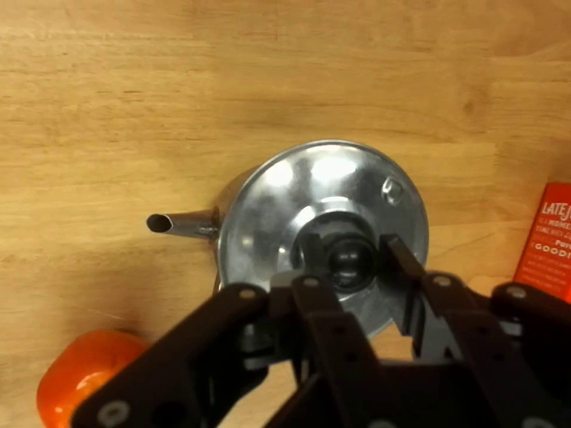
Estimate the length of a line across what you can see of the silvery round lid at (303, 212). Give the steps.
Physical size ≈ 8.9 cm
Edge pixels: (220, 226), (419, 194)
Apparent size = √((419 - 220)² + (226 - 194)²) = 202 px
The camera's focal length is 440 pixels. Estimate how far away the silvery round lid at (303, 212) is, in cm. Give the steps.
Distance from the camera = focal length · physical size / apparent size = 440 · 8.9 / 202 = 19.4 cm
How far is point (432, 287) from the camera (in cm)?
12.7
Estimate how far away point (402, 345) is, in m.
0.427
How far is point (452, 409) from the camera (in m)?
0.083
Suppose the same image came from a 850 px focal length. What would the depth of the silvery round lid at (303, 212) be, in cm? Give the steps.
Distance from the camera = focal length · physical size / apparent size = 850 · 8.9 / 202 = 37.5 cm
